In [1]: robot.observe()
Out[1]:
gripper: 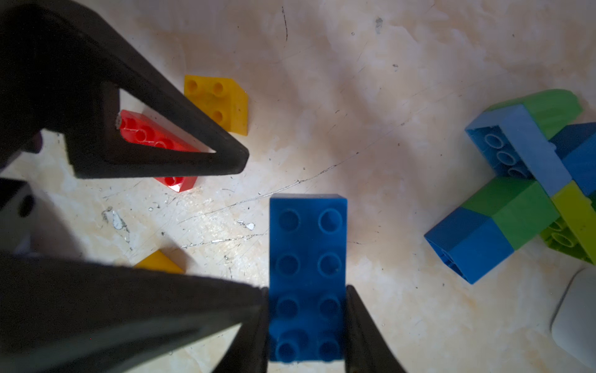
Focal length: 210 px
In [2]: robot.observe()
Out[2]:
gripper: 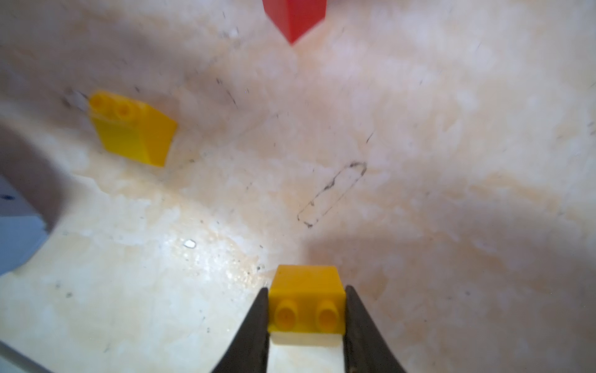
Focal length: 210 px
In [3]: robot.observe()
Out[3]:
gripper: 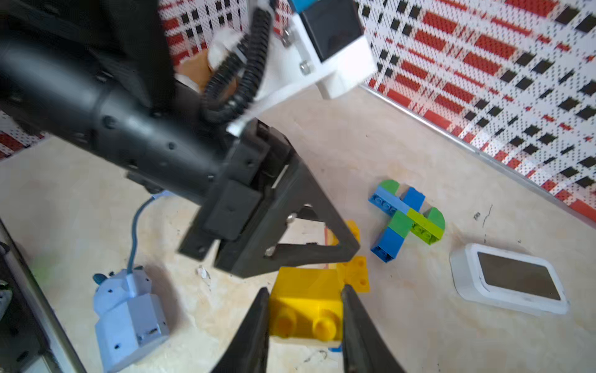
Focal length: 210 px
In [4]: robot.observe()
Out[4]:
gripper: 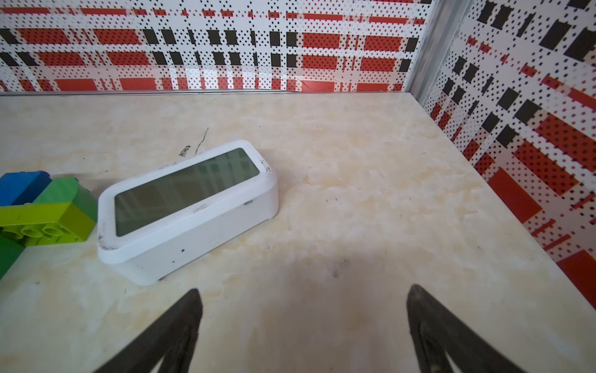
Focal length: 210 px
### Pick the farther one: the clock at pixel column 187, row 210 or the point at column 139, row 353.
The clock at pixel column 187, row 210

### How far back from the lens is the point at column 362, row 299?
16.7 cm

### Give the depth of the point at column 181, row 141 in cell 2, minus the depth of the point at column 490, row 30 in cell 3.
-25.8 cm

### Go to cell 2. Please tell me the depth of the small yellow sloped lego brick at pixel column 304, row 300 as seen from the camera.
8.4 cm

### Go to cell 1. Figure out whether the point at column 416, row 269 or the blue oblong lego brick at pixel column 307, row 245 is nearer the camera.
The blue oblong lego brick at pixel column 307, row 245

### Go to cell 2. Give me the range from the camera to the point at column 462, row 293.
13.6 cm

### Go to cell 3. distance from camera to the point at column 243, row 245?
10.7 cm

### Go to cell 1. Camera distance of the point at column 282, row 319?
8.1 cm

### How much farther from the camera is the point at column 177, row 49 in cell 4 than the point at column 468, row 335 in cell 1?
19.8 cm

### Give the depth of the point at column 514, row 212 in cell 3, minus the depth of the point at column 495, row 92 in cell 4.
13.6 cm

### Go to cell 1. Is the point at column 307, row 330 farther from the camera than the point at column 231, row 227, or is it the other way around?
The point at column 231, row 227

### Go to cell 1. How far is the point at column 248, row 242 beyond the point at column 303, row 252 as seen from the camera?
10.1 cm

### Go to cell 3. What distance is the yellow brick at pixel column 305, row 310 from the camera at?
8.7 cm

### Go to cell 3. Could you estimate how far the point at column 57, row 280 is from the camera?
29.6 cm

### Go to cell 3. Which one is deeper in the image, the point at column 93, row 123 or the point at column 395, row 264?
The point at column 395, row 264

